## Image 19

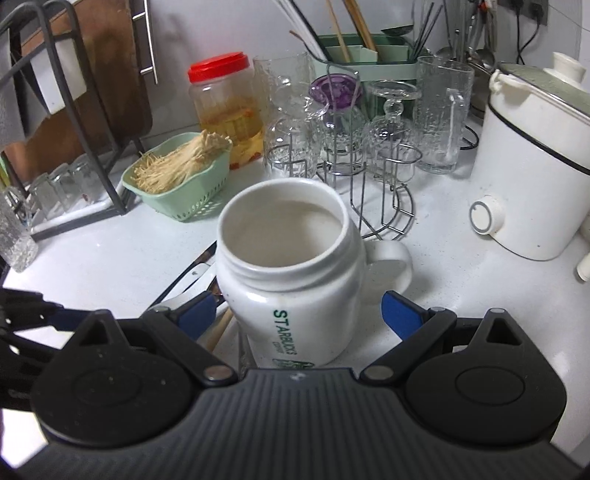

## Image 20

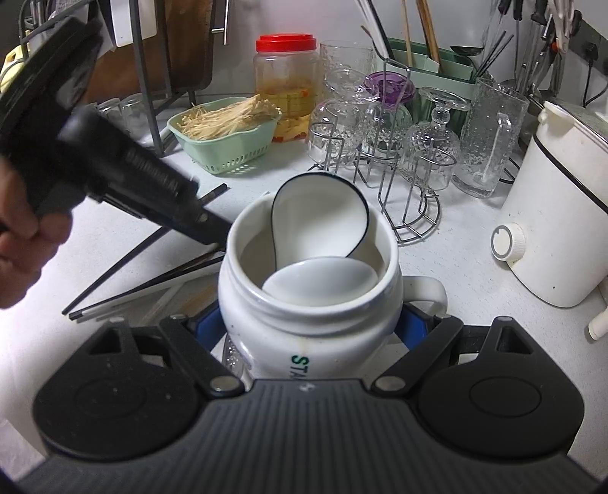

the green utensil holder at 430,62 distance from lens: 0.32 m.
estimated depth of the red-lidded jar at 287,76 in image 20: 0.36 m.
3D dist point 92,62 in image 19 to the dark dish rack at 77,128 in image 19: 0.15 m.
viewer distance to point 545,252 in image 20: 0.20 m.
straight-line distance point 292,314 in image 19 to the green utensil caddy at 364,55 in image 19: 0.37 m.
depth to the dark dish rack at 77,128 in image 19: 0.25 m.
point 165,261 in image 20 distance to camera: 0.25 m.
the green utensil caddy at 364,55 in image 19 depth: 0.33 m.
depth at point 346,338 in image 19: 0.17 m.
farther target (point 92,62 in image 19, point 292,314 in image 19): Point 92,62 in image 19.
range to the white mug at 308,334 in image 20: 0.09 m.
